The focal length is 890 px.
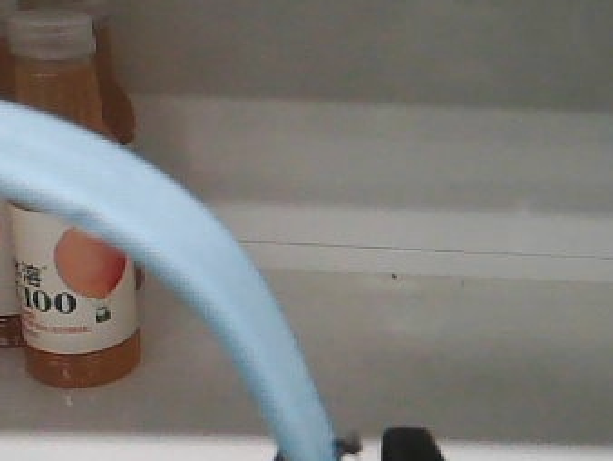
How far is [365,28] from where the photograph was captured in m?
0.597

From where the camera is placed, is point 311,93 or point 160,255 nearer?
point 160,255

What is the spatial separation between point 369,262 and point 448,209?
0.231ft

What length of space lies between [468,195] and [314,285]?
12.9 cm

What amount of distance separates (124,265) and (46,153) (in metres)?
0.405

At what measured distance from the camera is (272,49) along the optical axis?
60.8 cm

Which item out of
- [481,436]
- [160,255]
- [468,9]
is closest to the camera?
[160,255]

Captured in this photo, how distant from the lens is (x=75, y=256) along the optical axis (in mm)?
487

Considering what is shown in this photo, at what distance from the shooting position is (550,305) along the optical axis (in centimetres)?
63.3

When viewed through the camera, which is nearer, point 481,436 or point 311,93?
point 481,436

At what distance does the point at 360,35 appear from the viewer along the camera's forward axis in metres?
0.600

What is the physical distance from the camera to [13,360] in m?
0.537

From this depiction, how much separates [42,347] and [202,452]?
116mm

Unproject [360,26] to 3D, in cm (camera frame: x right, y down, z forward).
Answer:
(3.6, -13.5, 59.8)

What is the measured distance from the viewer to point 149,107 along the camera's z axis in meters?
0.624

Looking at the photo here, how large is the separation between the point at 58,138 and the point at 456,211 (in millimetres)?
563

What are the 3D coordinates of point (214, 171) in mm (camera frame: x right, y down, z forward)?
(-64, -41, 638)

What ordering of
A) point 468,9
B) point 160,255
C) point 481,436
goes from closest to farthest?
point 160,255 → point 481,436 → point 468,9

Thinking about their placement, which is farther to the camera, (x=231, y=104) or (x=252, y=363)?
(x=231, y=104)

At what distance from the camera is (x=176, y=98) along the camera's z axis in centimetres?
62.2

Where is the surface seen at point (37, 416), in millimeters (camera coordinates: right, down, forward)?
(-144, 100, 486)

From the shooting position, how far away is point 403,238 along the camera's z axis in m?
0.654
